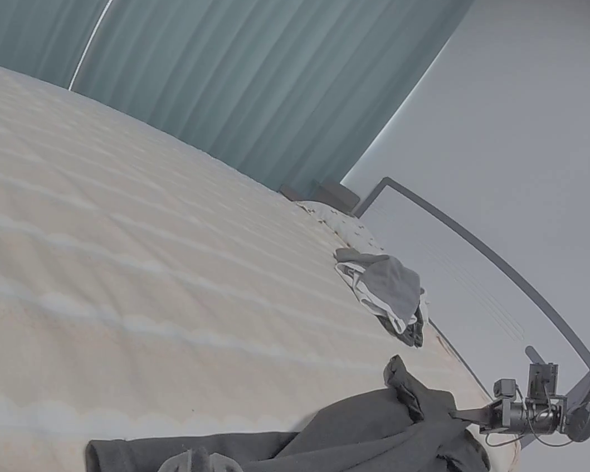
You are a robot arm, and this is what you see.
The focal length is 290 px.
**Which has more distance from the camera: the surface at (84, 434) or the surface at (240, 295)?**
surface at (240, 295)

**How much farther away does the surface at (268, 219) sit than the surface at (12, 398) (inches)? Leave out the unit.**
27.3

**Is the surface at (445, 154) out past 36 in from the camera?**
yes

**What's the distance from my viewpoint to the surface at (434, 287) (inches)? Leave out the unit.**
59.1

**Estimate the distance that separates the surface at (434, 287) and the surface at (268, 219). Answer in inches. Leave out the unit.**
44.3

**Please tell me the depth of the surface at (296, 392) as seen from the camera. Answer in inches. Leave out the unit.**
9.1

